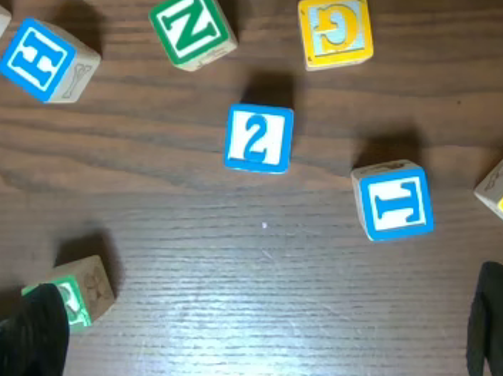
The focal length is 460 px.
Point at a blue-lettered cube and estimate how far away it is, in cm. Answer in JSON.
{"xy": [49, 63], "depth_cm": 21.6}
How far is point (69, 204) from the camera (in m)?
0.254
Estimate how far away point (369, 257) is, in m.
0.243
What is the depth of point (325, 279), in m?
0.246
